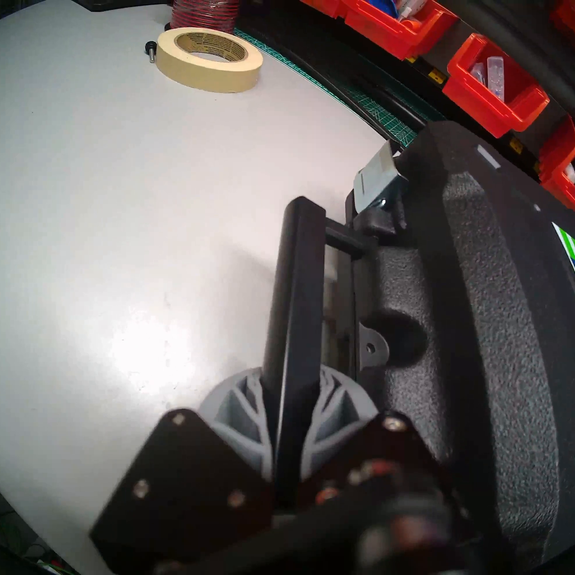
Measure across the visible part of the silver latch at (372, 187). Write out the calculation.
Physical size ≈ 3.4 cm
Endpoints: (355, 207), (395, 164)
Size in pixels = √((395 - 355)² + (207 - 164)²) = 59 px
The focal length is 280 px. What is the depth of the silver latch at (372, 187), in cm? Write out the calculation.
Depth = focal length × physical size / size in pixels = 280 × 3.4 / 59 = 16.1 cm
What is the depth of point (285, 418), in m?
0.090
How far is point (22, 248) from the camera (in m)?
0.139
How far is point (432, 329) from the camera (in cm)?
11.2
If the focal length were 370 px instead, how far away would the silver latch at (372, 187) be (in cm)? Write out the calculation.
Depth = focal length × physical size / size in pixels = 370 × 3.4 / 59 = 21.3 cm
